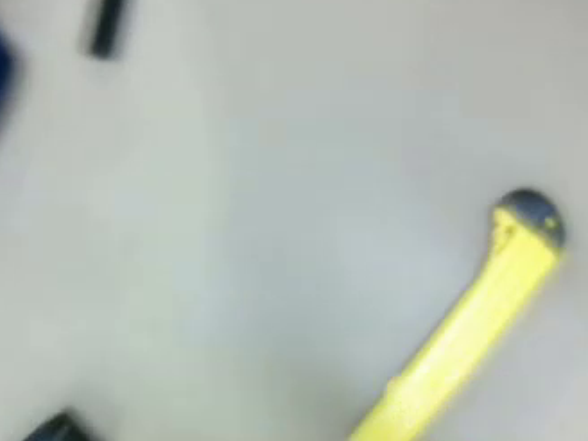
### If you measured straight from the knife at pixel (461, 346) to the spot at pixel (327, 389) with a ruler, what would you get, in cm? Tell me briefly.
About 6.4cm.

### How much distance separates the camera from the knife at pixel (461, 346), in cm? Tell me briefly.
Roughly 28.6cm.

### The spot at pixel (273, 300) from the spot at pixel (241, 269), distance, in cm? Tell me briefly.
It comes to 2.0cm.

